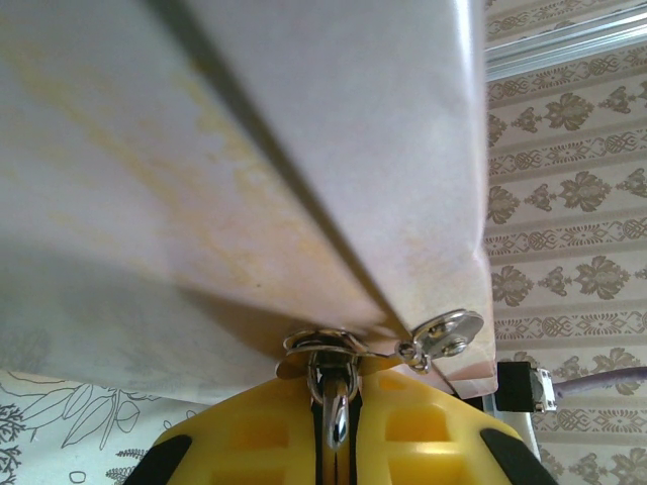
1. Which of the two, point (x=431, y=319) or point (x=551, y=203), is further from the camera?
point (x=551, y=203)
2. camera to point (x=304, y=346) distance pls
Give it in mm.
68 mm
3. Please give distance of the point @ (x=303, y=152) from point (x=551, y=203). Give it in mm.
722 mm
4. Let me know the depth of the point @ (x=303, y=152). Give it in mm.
40 mm
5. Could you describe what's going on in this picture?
Two yellow gripper fingers are at the bottom, around some shiny metal hardware. A large pale object with yellowish stains and a dark line across it fills much of the view. Patterned wallpaper is on the right, and a white surface with a leafy print shows at the lower left.
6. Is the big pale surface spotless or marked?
It is marked with yellowish stains.
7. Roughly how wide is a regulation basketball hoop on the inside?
A regulation basketball hoop is about 46 centimetres (18 inches) across on the inside.
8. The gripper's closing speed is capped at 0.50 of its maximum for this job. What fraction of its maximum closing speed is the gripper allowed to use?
It is allowed to use 0.50 of its maximum closing speed.
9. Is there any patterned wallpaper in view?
Yes, there is.
